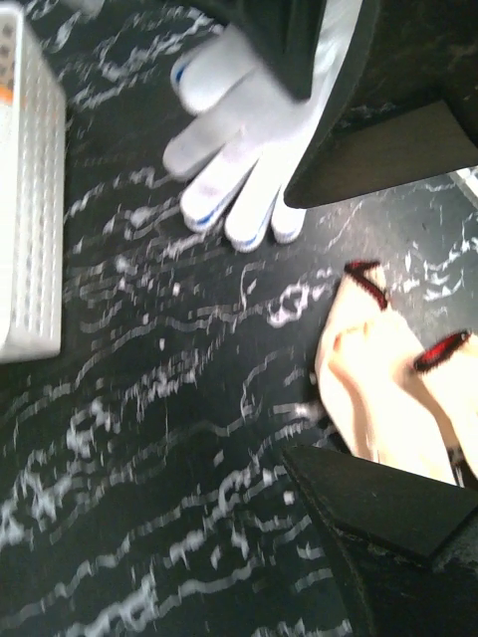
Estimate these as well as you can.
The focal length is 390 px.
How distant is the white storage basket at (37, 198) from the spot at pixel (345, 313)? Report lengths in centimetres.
Close to 26.1cm.
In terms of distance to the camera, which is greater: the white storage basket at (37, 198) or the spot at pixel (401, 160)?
The white storage basket at (37, 198) is farther.
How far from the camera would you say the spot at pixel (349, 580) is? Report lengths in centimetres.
Maybe 8.1cm.
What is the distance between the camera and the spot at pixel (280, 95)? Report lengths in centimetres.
Depth: 28.9cm.
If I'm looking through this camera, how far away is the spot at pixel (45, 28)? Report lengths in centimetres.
Around 42.3cm.
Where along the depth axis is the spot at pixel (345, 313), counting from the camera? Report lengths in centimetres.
Its depth is about 29.0cm.
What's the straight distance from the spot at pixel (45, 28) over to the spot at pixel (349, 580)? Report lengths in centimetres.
Looks like 56.4cm.
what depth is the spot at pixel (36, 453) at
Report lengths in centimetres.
Roughly 31.4cm from the viewpoint.
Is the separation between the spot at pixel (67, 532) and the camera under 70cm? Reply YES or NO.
YES
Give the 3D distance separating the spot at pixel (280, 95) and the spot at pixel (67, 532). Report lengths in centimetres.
About 37.0cm.
